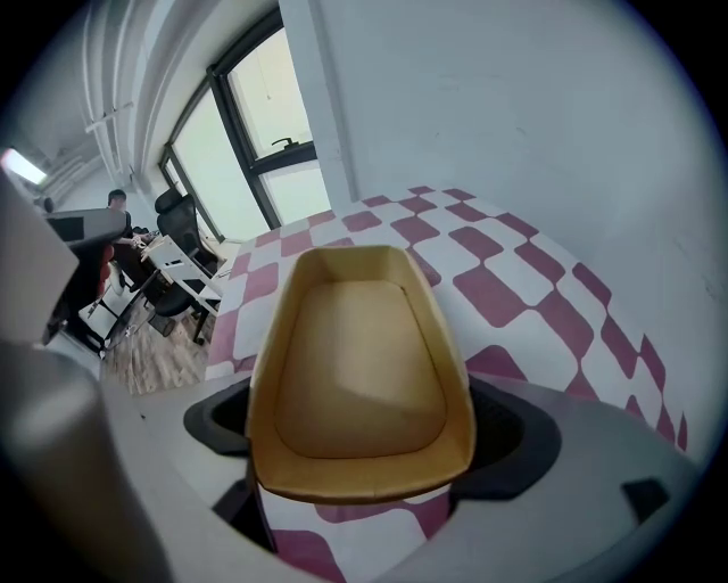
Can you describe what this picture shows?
A gripper holds an empty tan tray over a surface covered with a maroon-and-white checked cloth, with windows, an office chair and a person in the background.
What's the spatial distance between point column 485, row 165 and the red-and-white checked cloth at column 511, row 272? Give it in inches. Tell me briefly.
Looks like 15.6 inches.
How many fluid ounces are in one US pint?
16 US fluid ounces
How far away does point column 485, row 165 sit from the point where this was shot? Give it in inches. Tell me briefly.
Close to 14.3 inches.
I'd like the distance from the camera to the red-and-white checked cloth at column 511, row 272. Give it in inches. Tell me briefly.
Roughly 7.5 inches.
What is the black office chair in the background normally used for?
It is normally used for sitting on, usually while working at a desk.
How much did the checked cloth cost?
The photo doesn't show what the cloth cost, so I can't tell.
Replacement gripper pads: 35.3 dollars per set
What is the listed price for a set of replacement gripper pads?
A set of replacement gripper pads is listed at 35.3 dollars.
